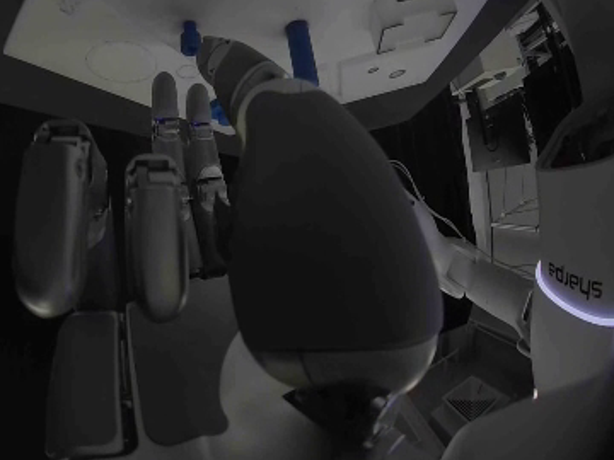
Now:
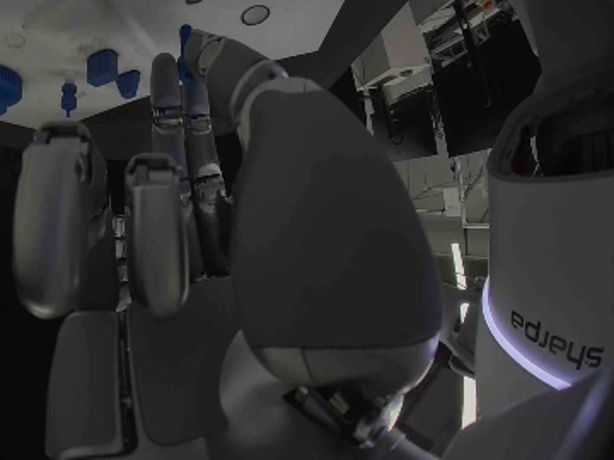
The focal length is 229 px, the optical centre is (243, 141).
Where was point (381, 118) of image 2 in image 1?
[476, 123]
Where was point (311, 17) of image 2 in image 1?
[424, 68]
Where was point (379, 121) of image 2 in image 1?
[474, 127]
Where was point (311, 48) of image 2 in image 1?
[421, 81]
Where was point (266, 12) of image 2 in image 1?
[402, 71]
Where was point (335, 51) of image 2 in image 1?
[436, 80]
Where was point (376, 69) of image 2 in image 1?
[470, 73]
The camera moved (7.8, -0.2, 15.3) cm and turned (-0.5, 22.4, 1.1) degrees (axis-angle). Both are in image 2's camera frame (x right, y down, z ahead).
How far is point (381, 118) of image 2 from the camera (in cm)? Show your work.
Same point in image 1: (476, 123)
Lens distortion: too large to triangulate
Depth ~ 159.2 cm
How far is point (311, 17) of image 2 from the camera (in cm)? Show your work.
Same point in image 1: (424, 68)
Lens distortion: too large to triangulate
Depth ~ 19.2 cm
